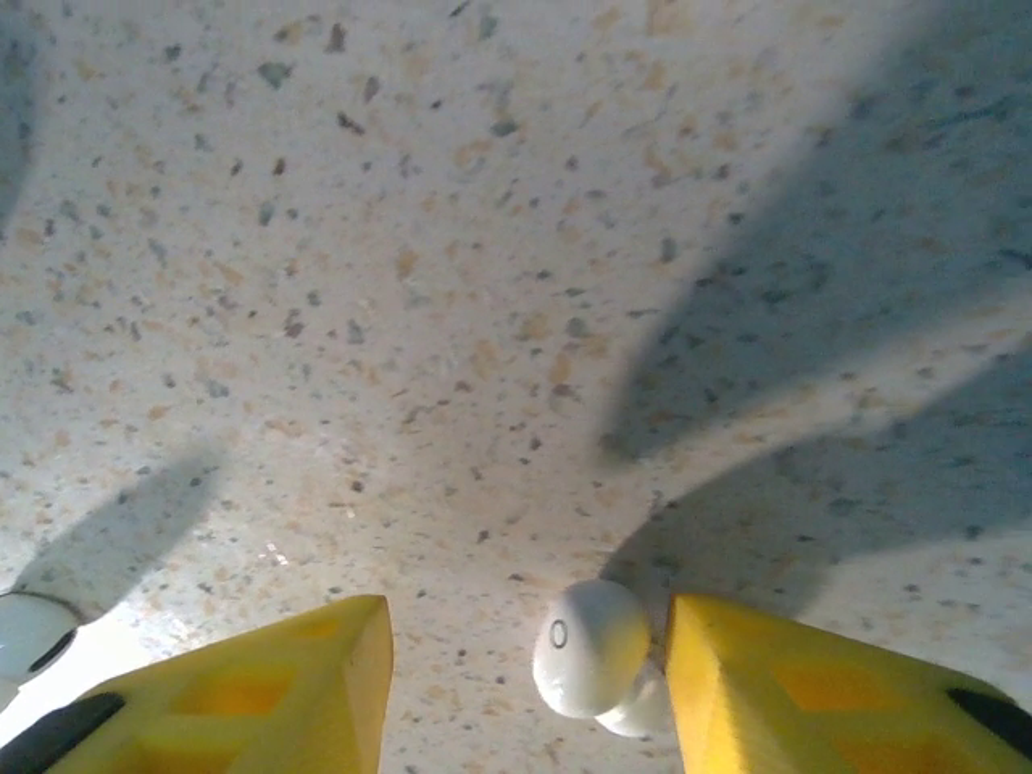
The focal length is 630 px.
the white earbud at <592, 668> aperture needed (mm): 17
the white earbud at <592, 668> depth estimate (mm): 87
